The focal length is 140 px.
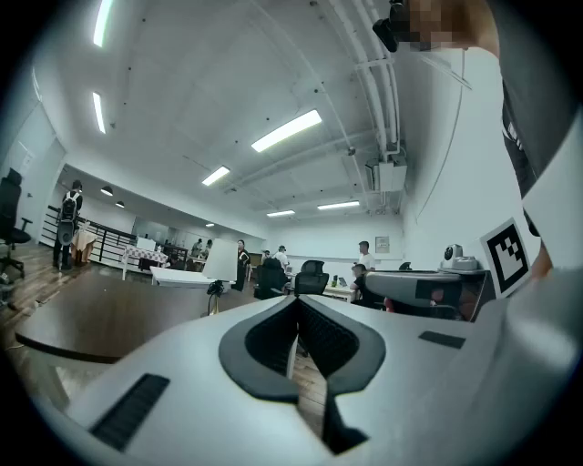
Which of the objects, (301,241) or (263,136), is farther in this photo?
(301,241)

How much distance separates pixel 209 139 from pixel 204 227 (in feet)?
13.538

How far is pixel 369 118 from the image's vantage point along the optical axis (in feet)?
5.803

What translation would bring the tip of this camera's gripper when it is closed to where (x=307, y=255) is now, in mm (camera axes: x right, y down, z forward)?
(521, 832, 4989)

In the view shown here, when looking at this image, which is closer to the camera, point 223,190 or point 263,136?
point 263,136

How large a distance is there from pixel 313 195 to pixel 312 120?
2980mm

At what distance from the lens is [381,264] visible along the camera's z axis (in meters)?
3.848

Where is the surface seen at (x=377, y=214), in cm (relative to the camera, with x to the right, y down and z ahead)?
(284.6, -59.3, 421.4)

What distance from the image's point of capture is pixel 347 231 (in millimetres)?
4590

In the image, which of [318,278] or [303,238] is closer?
[318,278]

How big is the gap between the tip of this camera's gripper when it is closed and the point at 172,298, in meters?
0.962

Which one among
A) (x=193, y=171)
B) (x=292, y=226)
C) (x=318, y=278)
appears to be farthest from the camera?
(x=292, y=226)

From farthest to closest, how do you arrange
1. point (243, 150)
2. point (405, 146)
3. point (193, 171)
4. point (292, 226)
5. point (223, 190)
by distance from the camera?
point (292, 226) → point (223, 190) → point (193, 171) → point (243, 150) → point (405, 146)

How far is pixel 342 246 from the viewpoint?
454.6cm

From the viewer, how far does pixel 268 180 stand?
3.953 metres

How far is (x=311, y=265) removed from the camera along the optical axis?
1516 millimetres

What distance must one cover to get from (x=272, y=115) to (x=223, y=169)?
4.706 ft

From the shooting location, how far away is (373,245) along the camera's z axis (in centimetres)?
408.0

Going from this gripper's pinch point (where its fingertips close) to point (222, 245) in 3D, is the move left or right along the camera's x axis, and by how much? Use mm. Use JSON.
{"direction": "left", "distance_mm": 321}

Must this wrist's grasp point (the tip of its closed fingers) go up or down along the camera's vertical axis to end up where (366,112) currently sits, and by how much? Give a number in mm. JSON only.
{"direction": "up", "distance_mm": 2018}

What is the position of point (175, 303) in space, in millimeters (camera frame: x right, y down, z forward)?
(-660, 403, 577)

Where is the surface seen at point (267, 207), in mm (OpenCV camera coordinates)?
(-1055, -1008, 5470)

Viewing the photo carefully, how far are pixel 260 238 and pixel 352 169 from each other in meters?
4.538

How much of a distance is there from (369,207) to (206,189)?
5.305 meters

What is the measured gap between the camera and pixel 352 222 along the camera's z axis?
457.9cm

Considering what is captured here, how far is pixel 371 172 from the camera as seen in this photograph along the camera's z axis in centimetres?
224.8

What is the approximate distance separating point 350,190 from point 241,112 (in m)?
3.326
